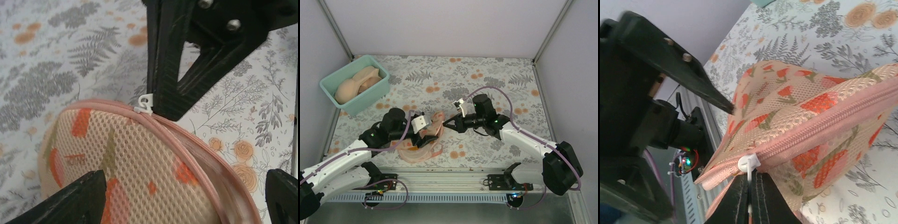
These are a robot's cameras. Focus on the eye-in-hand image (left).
Would you say the laundry bag located at (133,168) is left or right of the gripper?

Left.

How far does the TCP still need to travel forward to reach the level of the laundry bag located at (133,168)?

Close to 1.4 cm.

